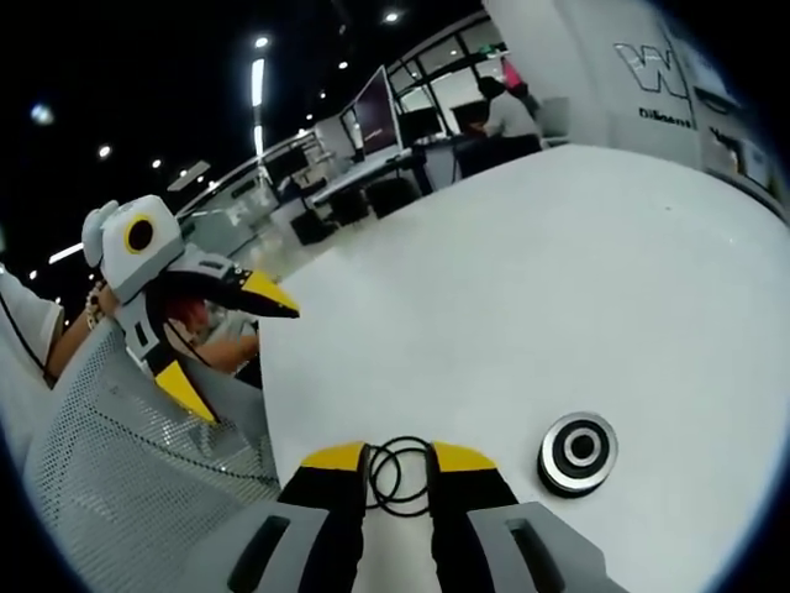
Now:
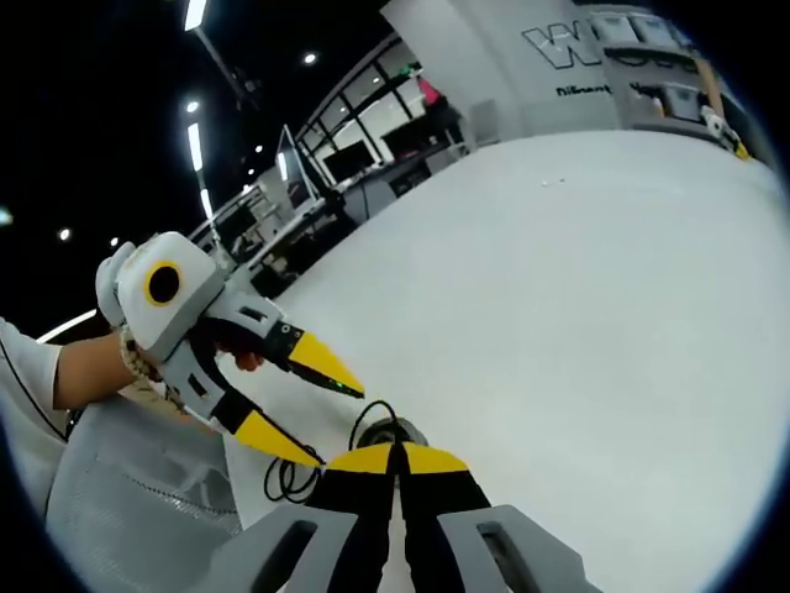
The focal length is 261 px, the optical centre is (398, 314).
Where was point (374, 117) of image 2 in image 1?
[446, 88]
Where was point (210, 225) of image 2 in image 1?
[257, 162]
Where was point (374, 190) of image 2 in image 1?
[439, 158]
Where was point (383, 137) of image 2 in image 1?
[452, 109]
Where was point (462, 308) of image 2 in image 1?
[603, 308]
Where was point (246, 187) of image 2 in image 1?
[301, 131]
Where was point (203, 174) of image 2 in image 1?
[260, 111]
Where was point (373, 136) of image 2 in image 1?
[442, 106]
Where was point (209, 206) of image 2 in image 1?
[260, 143]
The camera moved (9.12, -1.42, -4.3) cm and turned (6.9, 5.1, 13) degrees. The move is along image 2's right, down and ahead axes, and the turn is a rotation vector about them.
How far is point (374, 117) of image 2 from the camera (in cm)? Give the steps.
In image 1: (446, 88)
Lens distortion: too large to triangulate
Depth by eye ~ 285.2 cm
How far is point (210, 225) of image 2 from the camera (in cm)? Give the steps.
In image 1: (257, 162)
Lens distortion: too large to triangulate
Depth by eye ~ 364.0 cm
